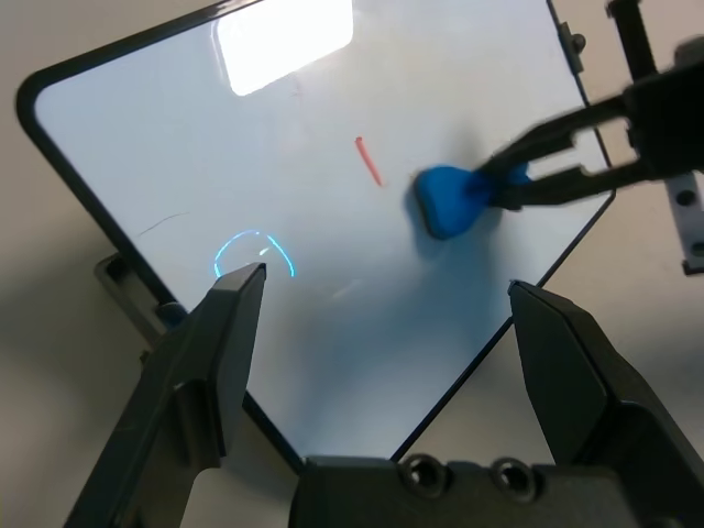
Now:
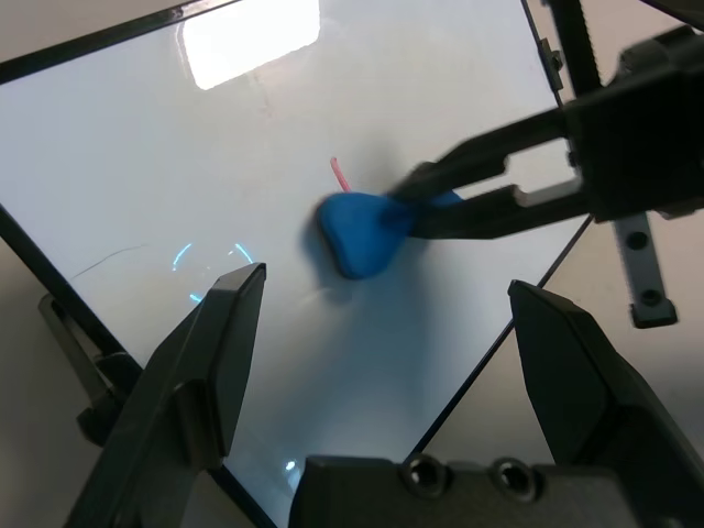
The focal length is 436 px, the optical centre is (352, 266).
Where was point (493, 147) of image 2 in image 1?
moved
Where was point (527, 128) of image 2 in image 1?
moved
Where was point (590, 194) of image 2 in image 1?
moved
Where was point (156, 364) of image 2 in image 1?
on the gripper
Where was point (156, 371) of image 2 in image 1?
on the gripper
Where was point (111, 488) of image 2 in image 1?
on the gripper
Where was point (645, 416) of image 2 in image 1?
on the gripper
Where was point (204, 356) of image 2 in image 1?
on the gripper
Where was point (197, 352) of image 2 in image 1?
on the gripper
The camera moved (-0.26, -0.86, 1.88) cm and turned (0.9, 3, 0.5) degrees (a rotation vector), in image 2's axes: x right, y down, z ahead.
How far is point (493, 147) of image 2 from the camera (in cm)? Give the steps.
In image 1: it moved, so can't triangulate
Depth ≈ 17.3 cm
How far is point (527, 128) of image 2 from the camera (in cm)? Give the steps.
In image 1: it moved, so can't triangulate
Depth ≈ 16.3 cm
